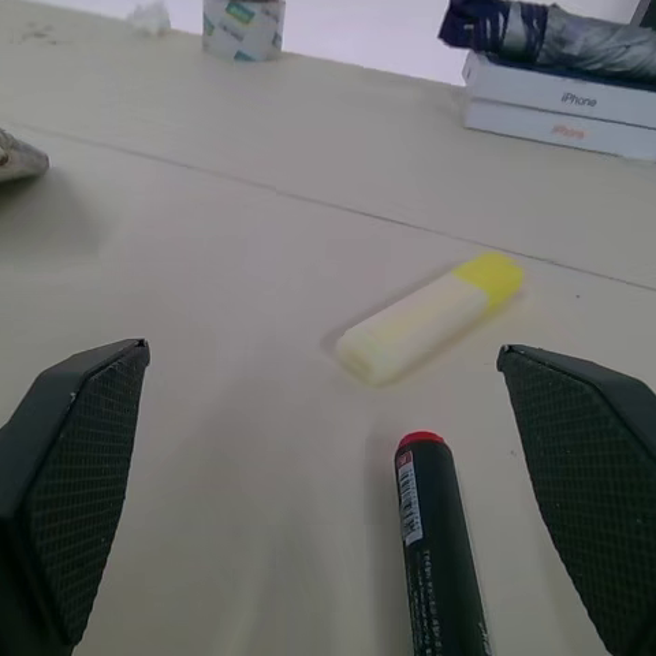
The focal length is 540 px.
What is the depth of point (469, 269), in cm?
25.0
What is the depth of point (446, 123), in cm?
49.2
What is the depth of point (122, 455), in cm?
8.5
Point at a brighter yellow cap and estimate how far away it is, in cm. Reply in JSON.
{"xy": [492, 276], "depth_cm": 24.7}
